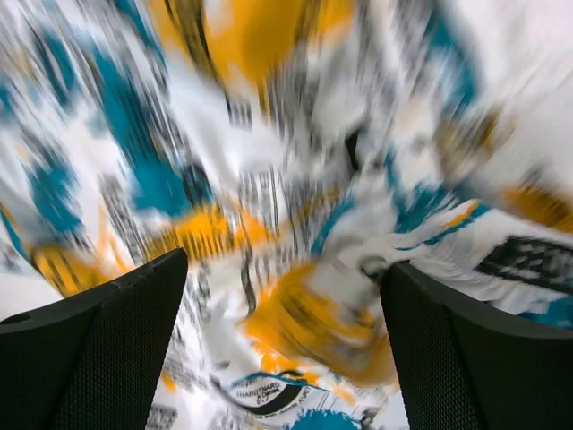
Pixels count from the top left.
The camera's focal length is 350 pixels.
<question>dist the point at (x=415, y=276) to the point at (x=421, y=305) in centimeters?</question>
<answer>1.5 centimetres</answer>
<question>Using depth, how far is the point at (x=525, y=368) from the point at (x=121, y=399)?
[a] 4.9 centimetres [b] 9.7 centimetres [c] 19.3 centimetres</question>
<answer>b</answer>
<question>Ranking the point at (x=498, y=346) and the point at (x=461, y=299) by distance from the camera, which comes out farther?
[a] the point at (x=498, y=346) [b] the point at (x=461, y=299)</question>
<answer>b</answer>
